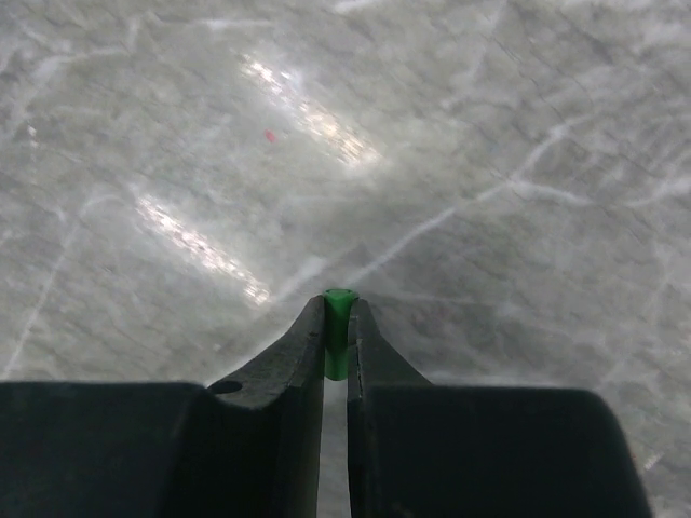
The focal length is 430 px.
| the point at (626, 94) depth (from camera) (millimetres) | 143 |
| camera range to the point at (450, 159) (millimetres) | 147 |
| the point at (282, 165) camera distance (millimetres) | 149 |
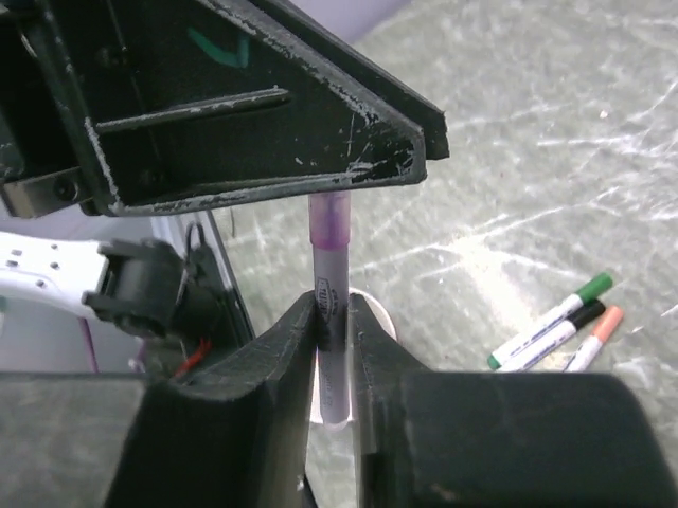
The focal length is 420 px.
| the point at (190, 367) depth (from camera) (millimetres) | 473 |
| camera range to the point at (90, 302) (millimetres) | 354 |
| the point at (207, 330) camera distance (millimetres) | 469 |
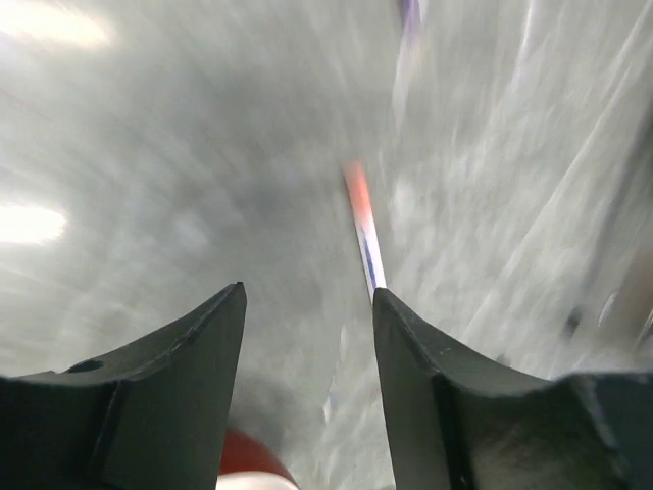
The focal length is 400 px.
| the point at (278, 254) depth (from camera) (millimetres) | 239 |
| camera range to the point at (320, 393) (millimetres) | 298 |
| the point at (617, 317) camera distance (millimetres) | 463 |
